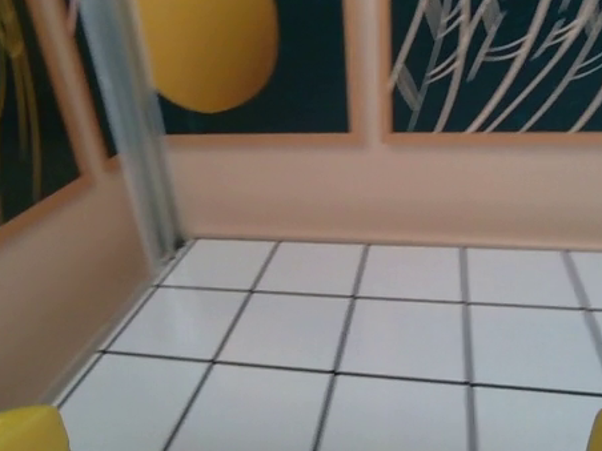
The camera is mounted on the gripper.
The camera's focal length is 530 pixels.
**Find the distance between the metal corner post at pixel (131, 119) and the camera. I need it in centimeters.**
58.4 centimeters

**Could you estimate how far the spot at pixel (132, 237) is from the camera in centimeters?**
61.6 centimeters

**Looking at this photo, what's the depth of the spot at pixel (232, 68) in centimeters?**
55.9 centimeters

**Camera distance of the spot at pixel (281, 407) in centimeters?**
37.2 centimeters

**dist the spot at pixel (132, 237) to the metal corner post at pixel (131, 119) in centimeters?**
13.4 centimeters

